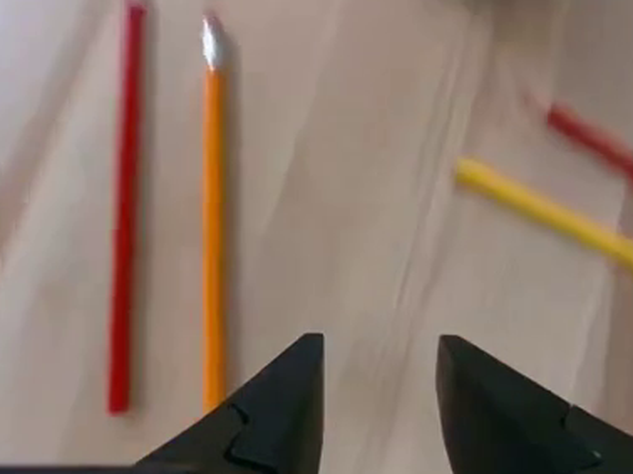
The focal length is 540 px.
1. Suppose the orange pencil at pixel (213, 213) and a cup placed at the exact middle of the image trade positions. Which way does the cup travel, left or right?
Left
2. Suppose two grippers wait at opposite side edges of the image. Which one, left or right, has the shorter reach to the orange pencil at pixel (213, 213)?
Left
